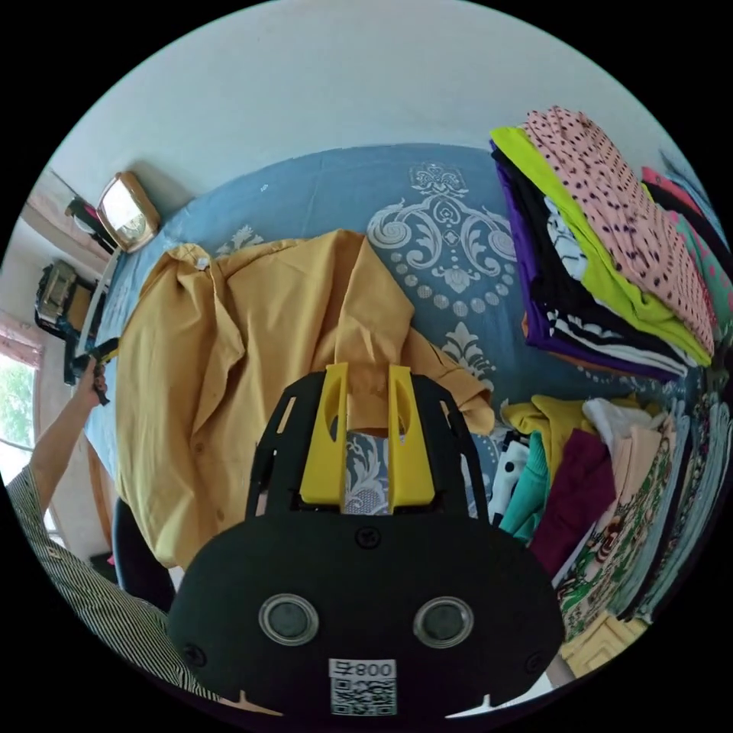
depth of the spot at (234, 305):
312 mm.
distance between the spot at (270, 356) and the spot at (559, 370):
401 mm.
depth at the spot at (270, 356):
274 mm.
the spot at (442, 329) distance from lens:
266 mm.
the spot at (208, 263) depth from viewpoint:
318 mm.
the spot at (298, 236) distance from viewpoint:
341 mm.
